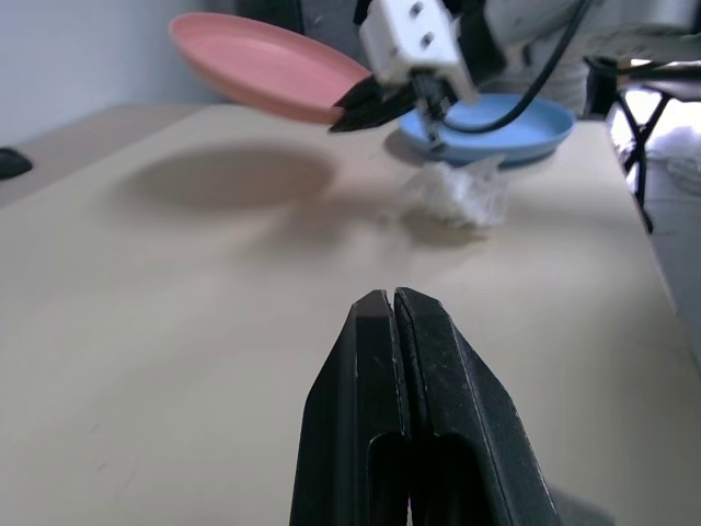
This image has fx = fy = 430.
For the spot at pixel (x=629, y=22) and the spot at pixel (x=349, y=341), whose distance to the camera is larger?
The spot at pixel (x=629, y=22) is farther.
distance camera the spot at pixel (x=437, y=164)
(Unit: centimetres) Round it.
It's 32 centimetres away.
In terms of depth, which comes first from the camera: the spot at pixel (x=608, y=181) or the spot at pixel (x=673, y=350)?
Should be the spot at pixel (x=673, y=350).
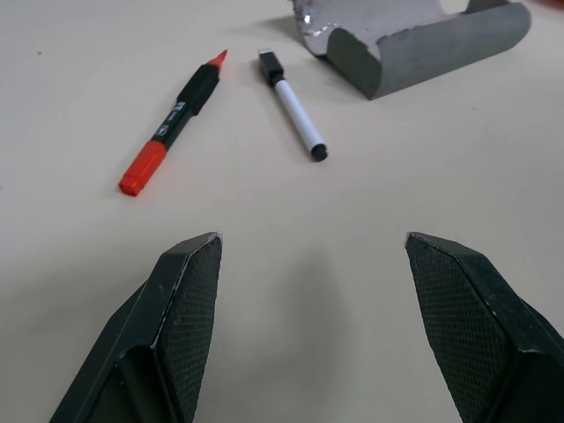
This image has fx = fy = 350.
For the spot at pixel (x=182, y=251) and the spot at pixel (x=216, y=60), whose distance to the camera is larger?
The spot at pixel (x=216, y=60) is farther.
distance camera the spot at pixel (x=173, y=317)
(Unit: centimetres) Round it.
It's 6 centimetres away.
In terms of depth, which comes first from the camera: the spot at pixel (x=188, y=389) or the spot at pixel (x=251, y=97)?
Should be the spot at pixel (x=188, y=389).
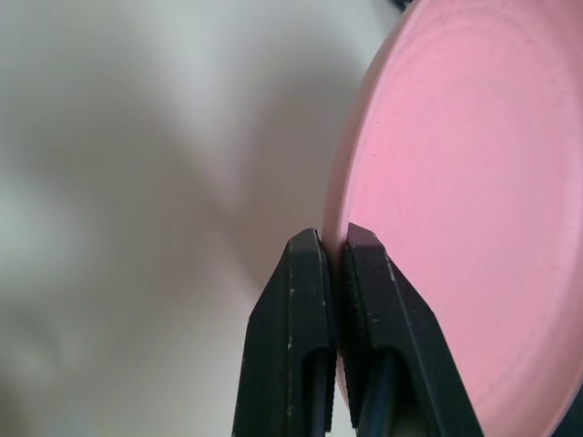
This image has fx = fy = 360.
For the spot at pixel (x=492, y=302) and the spot at pixel (x=40, y=372), whose distance to the camera is larger?
The spot at pixel (x=492, y=302) is farther.
distance camera the spot at pixel (x=531, y=392)
(Unit: centimetres) Round it.
It's 17 centimetres away.
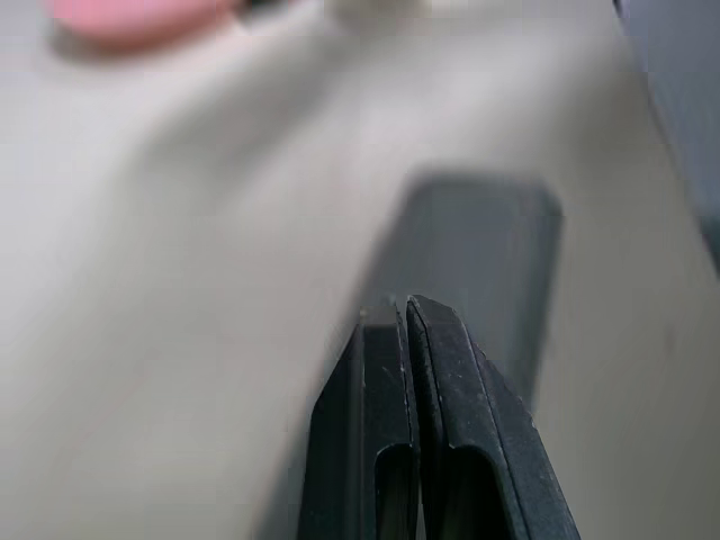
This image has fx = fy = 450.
For the spot at pixel (x=712, y=259) and the spot at pixel (x=396, y=105), whose distance to the camera is larger?
The spot at pixel (x=396, y=105) is farther.
distance camera the spot at pixel (x=530, y=192)
(Unit: centimetres) Round it.
It's 19 centimetres away.
